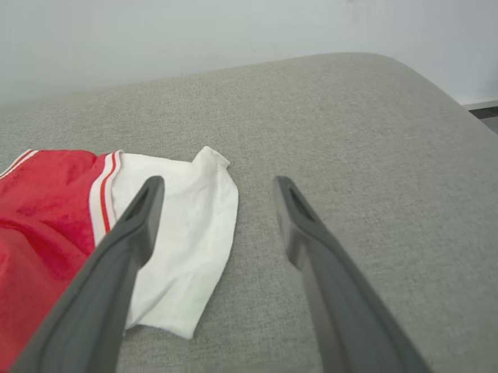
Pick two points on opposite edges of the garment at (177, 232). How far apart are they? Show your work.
Physical size ≈ 13.2 cm
Edges: (172, 160), (186, 338)
Size in the image = √((186 − 172)² + (338 − 160)²) = 179 px
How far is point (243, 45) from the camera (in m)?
0.529
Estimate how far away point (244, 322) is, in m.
0.161
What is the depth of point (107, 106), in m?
0.338
